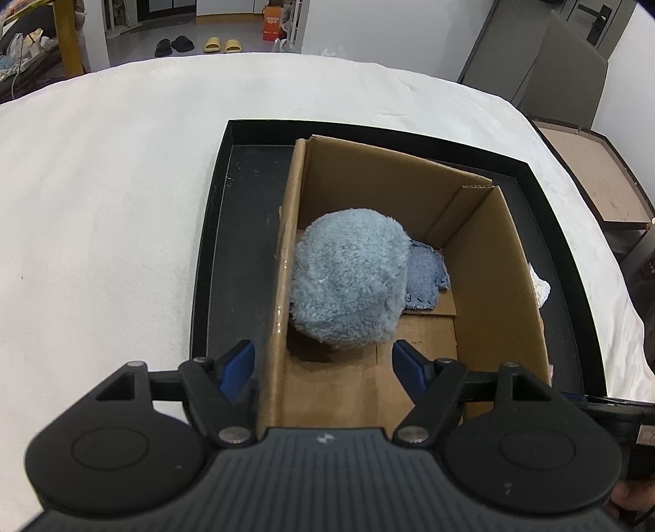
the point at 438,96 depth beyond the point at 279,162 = 19.5 cm
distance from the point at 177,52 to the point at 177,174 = 185.1 cm
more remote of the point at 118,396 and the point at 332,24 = The point at 332,24
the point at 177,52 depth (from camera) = 138.7 cm
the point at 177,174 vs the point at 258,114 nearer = The point at 177,174
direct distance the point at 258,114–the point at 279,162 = 12.3 cm
